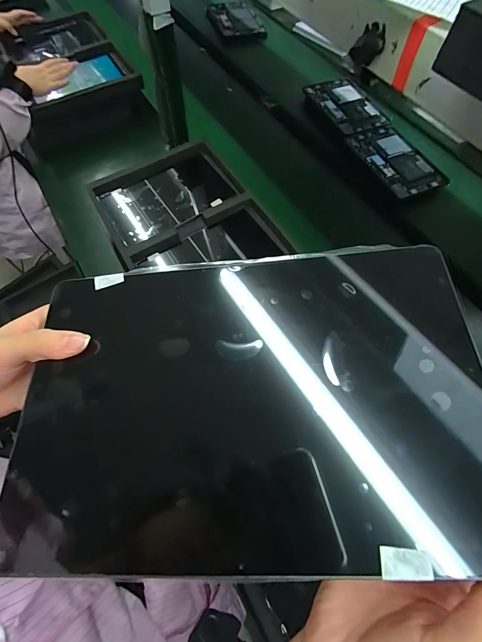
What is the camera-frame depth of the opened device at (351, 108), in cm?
98.3
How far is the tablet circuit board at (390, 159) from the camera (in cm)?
87.6
